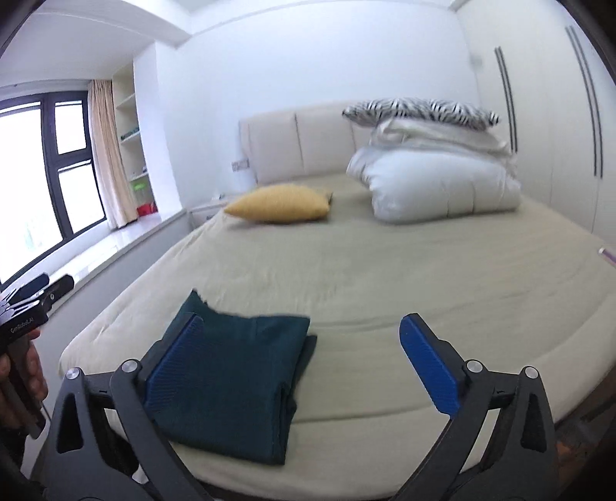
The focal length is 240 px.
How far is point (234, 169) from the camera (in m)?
2.337
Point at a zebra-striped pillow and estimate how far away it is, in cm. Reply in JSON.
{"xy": [369, 113], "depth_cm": 75.0}
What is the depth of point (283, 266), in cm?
66.0
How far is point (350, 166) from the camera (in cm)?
99.7
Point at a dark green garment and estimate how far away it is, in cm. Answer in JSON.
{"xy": [219, 394], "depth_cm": 28.1}
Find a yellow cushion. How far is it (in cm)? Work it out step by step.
Location: (279, 202)
Endpoints: (230, 203), (328, 203)
Size in the image = 328 - 230 = 98 px
True size ~ 40.3 cm
Distance = focal length * true size / size in the image = 240 * 40.3 / 98 = 98.7 cm
